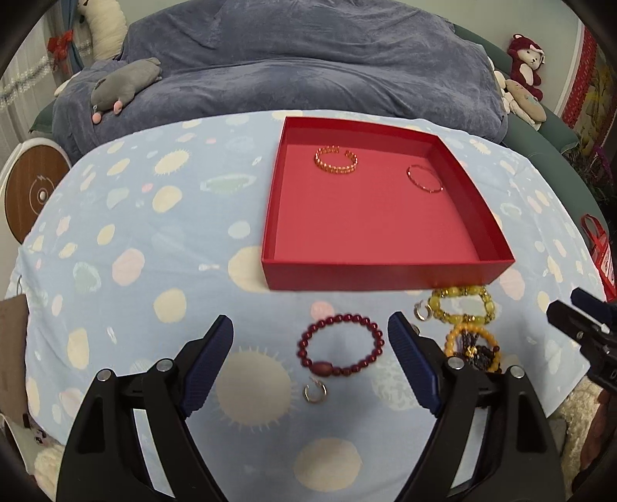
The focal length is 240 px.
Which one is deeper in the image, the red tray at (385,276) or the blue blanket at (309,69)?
blue blanket

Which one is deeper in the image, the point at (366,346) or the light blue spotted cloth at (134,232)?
light blue spotted cloth at (134,232)

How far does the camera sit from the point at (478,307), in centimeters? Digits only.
19.9

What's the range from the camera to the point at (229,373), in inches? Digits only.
6.3

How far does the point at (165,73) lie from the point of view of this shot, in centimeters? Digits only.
85.6

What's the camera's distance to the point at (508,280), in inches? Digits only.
8.5

